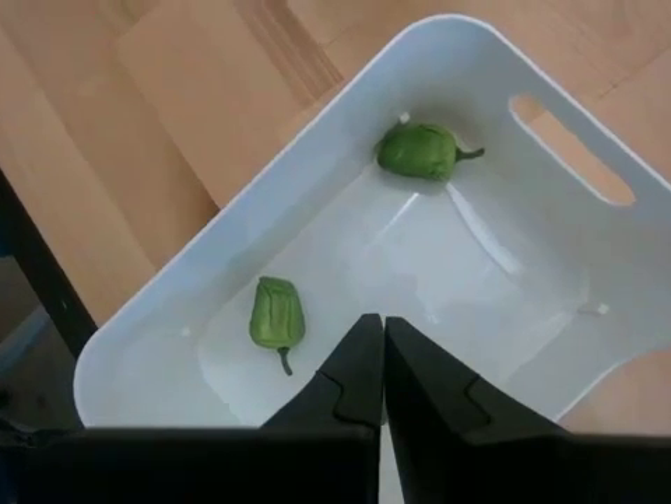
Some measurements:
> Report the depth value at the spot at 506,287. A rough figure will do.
That's 22 centimetres.
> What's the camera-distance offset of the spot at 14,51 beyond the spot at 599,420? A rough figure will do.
by 5 centimetres
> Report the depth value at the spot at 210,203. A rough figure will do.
Maybe 24 centimetres.
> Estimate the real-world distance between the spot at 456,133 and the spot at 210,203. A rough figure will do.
~13 centimetres
